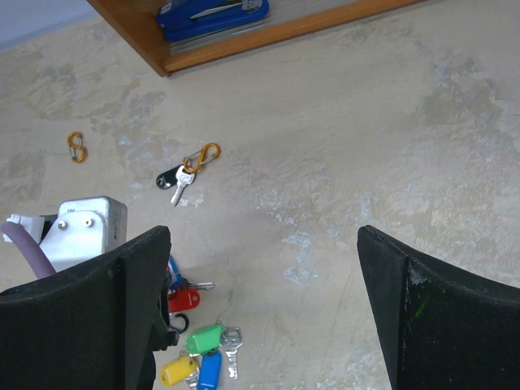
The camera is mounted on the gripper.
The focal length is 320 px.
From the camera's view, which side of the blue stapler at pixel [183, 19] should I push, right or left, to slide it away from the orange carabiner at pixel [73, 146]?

left

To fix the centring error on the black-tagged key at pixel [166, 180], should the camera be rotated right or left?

left

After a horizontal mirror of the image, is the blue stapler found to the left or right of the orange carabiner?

left

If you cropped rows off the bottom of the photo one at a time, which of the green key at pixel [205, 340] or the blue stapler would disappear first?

the green key

